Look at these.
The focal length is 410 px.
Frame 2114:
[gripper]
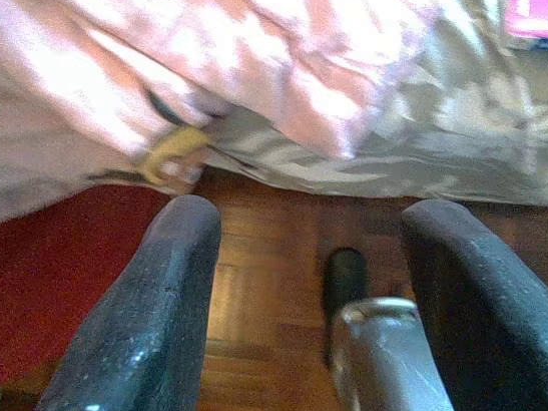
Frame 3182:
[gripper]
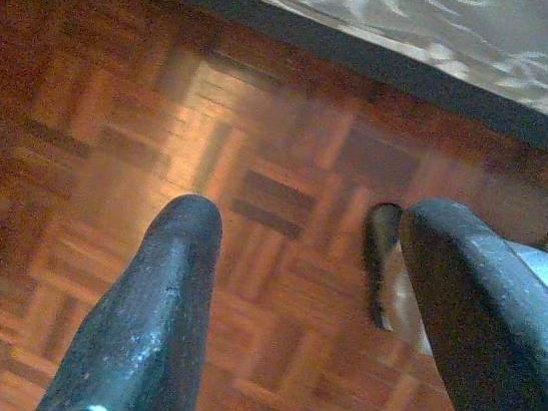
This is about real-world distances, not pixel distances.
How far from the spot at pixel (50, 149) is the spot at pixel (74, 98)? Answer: I'd say 95 mm.
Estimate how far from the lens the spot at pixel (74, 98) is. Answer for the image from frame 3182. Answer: I'd estimate 669 mm.
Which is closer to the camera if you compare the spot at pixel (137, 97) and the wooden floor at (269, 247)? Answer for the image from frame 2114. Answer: The spot at pixel (137, 97) is nearer the lens.
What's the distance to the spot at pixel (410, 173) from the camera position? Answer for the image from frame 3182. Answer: 647 mm, roughly.
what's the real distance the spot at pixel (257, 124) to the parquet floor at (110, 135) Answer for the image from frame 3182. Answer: Roughly 244 mm in a straight line.
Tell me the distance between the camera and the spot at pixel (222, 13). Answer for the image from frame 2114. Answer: Roughly 216 mm from the viewpoint.
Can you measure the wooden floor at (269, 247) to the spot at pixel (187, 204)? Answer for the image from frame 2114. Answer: roughly 577 mm
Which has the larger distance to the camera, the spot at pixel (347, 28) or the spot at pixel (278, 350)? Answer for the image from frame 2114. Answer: Looks like the spot at pixel (278, 350).
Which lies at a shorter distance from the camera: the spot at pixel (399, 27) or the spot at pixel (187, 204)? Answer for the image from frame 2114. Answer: I'd say the spot at pixel (187, 204).
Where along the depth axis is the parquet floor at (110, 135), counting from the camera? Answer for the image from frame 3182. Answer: Approximately 664 mm.
